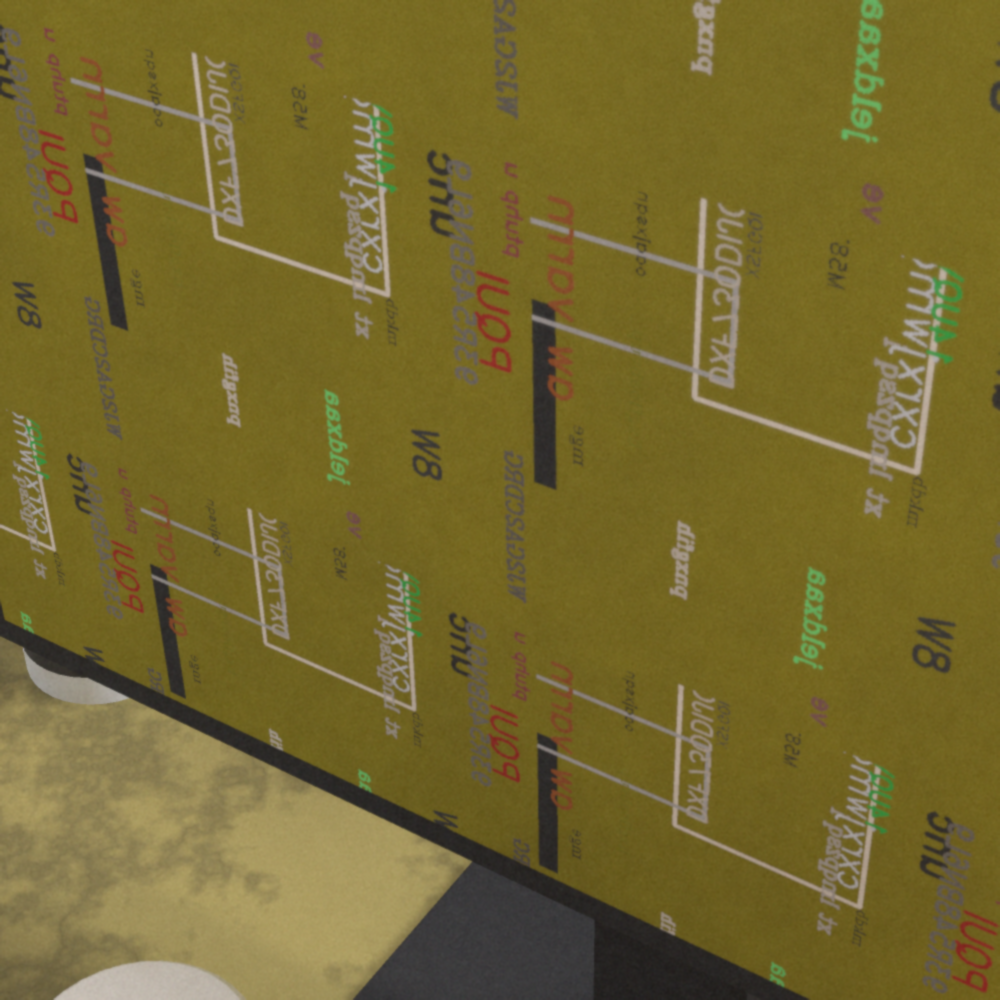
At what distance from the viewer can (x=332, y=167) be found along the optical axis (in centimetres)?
52.0

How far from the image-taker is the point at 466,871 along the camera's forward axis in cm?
75.2

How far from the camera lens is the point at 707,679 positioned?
544 millimetres

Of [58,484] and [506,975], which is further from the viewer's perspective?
[506,975]

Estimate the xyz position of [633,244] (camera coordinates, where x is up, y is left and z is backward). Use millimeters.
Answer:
(60, -32, -478)

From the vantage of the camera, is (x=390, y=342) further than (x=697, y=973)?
No

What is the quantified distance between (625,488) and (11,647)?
431 mm

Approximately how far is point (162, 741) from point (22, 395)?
0.713ft

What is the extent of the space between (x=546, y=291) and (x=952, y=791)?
164mm

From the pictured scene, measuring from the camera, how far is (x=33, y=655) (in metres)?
0.839

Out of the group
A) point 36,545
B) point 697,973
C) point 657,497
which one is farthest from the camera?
point 36,545

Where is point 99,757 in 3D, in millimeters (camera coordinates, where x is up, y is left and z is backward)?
(-104, 162, -818)

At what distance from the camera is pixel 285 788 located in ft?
2.631

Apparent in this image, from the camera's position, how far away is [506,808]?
0.626 m

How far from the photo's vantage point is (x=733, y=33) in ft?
1.417

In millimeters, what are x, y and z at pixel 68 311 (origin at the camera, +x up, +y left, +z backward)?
(57, 131, -615)

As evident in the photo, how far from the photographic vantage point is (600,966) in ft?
2.167

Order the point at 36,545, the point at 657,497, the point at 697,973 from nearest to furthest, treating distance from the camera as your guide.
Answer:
1. the point at 657,497
2. the point at 697,973
3. the point at 36,545

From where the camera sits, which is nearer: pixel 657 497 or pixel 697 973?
pixel 657 497

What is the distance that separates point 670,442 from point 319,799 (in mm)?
340

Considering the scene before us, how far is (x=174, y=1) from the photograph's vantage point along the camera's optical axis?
520mm

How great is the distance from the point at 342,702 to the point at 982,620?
23.6 centimetres

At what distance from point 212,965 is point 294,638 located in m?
0.160
